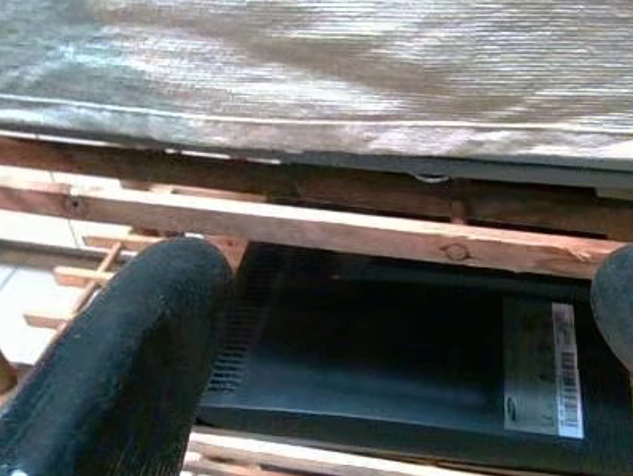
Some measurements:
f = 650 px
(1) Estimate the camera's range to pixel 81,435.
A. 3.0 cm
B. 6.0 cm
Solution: B
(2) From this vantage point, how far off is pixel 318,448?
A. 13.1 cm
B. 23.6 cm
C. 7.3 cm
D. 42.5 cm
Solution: D
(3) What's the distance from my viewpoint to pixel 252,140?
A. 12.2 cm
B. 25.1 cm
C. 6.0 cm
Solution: B
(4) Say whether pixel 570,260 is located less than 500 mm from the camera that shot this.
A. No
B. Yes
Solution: B
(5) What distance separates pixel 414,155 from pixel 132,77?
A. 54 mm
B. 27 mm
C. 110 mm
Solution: C
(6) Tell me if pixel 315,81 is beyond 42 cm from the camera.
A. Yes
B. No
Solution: B
